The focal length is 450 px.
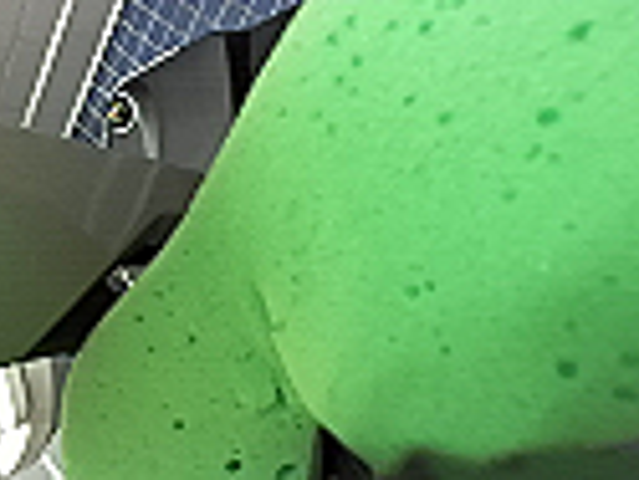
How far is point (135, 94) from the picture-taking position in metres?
0.58

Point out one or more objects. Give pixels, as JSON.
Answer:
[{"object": "sponge", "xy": [477, 217]}]

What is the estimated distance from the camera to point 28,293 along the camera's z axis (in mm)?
124

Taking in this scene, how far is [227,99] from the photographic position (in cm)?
51.8

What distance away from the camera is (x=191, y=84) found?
0.55 metres

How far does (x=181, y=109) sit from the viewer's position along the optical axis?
551 mm

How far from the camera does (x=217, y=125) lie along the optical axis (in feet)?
1.71

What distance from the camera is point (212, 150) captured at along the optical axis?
52.2cm
